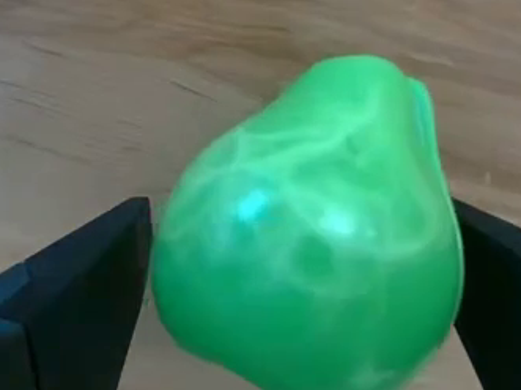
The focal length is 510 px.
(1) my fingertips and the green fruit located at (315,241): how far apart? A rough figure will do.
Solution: Measured at the fingertips, my distance to the green fruit located at (315,241) is 4 centimeters.
